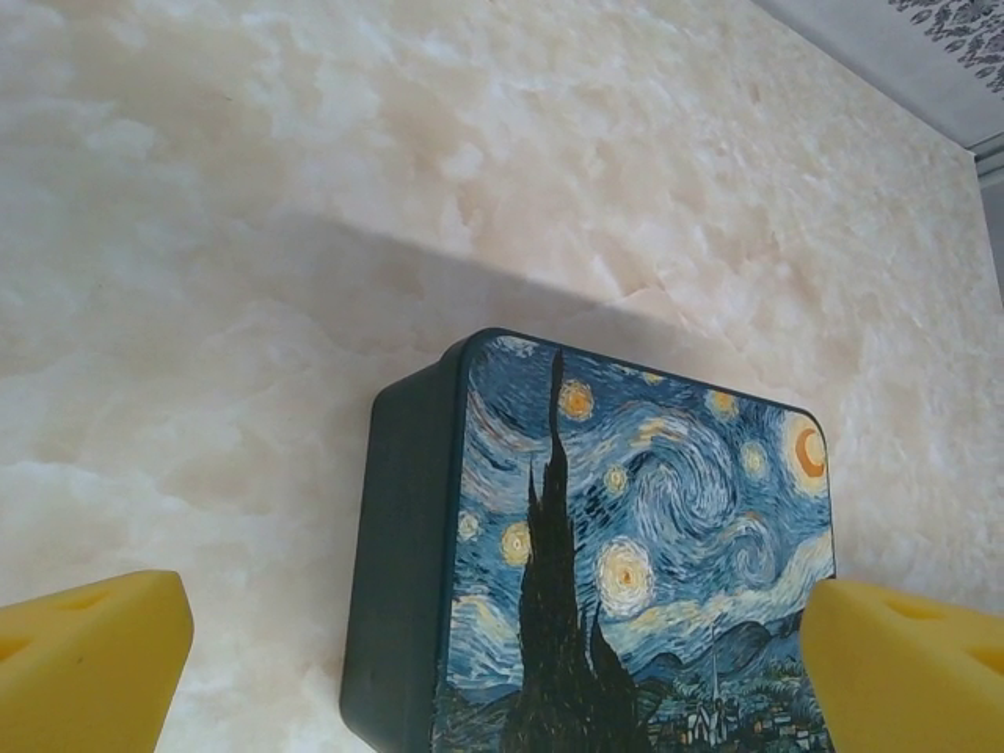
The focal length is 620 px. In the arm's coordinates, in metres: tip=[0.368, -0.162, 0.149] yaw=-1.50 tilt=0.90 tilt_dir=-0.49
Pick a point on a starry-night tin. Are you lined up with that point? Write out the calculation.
Starry-night tin: pixel (593, 549)
Where the gripper would land, going straight down: (268, 576)
Offset right in the picture ≈ 0.073 m
Offset up in the picture ≈ 0.009 m
Picture right, in the arm's axes = (cos(yaw), sin(yaw)) = (cos(-1.50), sin(-1.50)) = (0.071, -0.997)
Picture up, in the arm's axes = (-sin(yaw), cos(yaw)) = (0.997, 0.071)
Move = offset right · picture right + offset up · picture up = 0.073 · (0.071, -0.997) + 0.009 · (0.997, 0.071) = (0.014, -0.072) m
Goal = tip + move = (0.368, -0.162) + (0.014, -0.072) = (0.382, -0.234) m
Length of the move = √(0.014² + (-0.072)²) = 0.073 m
Lined up (within 0.02 m)? 0.073 ≥ 0.02, so no
